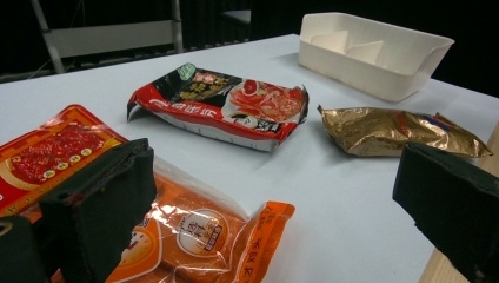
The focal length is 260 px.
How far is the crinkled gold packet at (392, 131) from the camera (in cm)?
29.9
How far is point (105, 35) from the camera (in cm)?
152.3
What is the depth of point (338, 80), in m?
0.467
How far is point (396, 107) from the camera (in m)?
0.405
